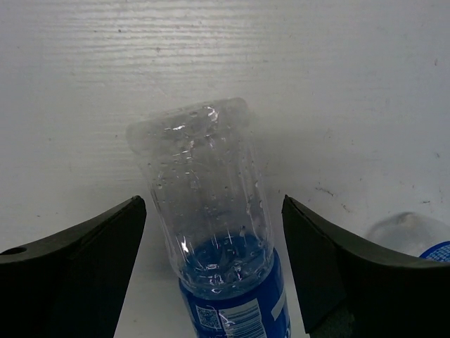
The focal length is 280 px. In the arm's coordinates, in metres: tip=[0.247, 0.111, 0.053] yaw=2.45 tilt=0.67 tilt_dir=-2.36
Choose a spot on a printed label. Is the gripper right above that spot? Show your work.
Printed label: pixel (438, 255)
Going straight down, the gripper lands at: (211, 187)
Error right in the picture ≈ 0.147 m
Error up in the picture ≈ -0.041 m
Picture right, in the arm's axes = (cos(yaw), sin(yaw)) = (cos(2.45), sin(2.45)) = (-0.770, 0.638)
Picture up, in the arm's axes = (-sin(yaw), cos(yaw)) = (-0.638, -0.770)
Move = error right × picture right + error up × picture up = 0.147 × (-0.770, 0.638) + (-0.041) × (-0.638, -0.770) = (-0.087, 0.125) m
Goal = tip + move = (0.247, 0.111) + (-0.087, 0.125) = (0.160, 0.236) m
Distance to move = √((-0.087)² + 0.125²) = 0.152 m
Lined up (within 0.02 m)? 0.152 ≥ 0.02, so no
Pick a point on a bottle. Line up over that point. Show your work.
Bottle: pixel (194, 151)
Going straight down, the gripper lands at: (211, 187)
Error right in the picture ≈ -0.011 m
Error up in the picture ≈ 0.024 m
Picture right, in the arm's axes = (cos(yaw), sin(yaw)) = (cos(2.45), sin(2.45)) = (-0.770, 0.638)
Picture up, in the arm's axes = (-sin(yaw), cos(yaw)) = (-0.638, -0.770)
Move = error right × picture right + error up × picture up = -0.011 × (-0.770, 0.638) + 0.024 × (-0.638, -0.770) = (-0.007, -0.025) m
Goal = tip + move = (0.247, 0.111) + (-0.007, -0.025) = (0.240, 0.086) m
Distance to move = √((-0.007)² + (-0.025)²) = 0.026 m
Lined up already (within 0.02 m)? 0.026 ≥ 0.02, so no
